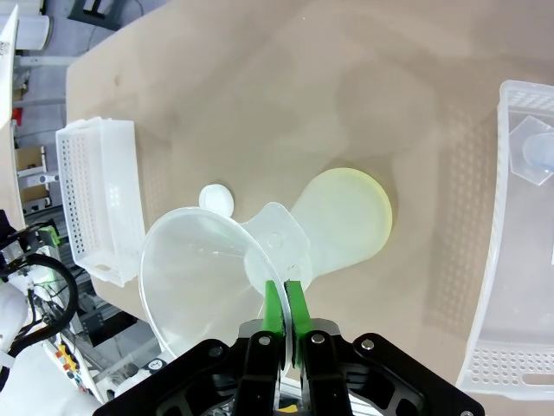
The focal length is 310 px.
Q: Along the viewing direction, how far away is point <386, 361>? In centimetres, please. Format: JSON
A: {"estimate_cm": 8.5}
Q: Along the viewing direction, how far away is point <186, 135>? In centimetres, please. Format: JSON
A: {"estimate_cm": 43.1}
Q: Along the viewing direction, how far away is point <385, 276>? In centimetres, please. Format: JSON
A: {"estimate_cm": 33.8}
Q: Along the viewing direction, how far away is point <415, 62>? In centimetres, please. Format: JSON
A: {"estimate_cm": 26.9}
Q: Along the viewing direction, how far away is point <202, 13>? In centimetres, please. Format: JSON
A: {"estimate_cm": 36.9}
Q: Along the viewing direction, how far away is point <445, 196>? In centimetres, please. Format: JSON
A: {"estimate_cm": 28.8}
